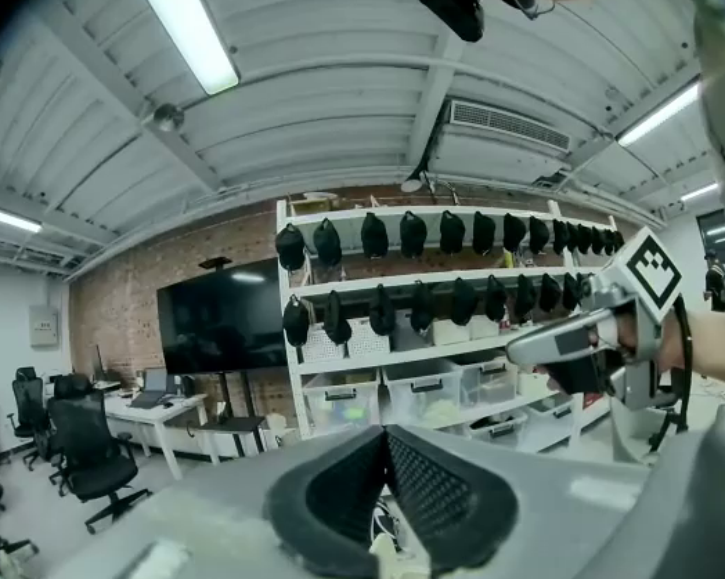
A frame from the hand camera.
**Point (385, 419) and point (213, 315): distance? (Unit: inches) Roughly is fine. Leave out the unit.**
53

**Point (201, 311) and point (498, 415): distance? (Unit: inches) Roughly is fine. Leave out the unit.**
85

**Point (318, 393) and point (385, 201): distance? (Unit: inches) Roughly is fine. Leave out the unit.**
66

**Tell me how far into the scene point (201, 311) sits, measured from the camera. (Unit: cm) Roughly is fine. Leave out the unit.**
131

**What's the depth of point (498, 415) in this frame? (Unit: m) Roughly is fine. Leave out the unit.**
1.05

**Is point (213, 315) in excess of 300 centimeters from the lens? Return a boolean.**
False

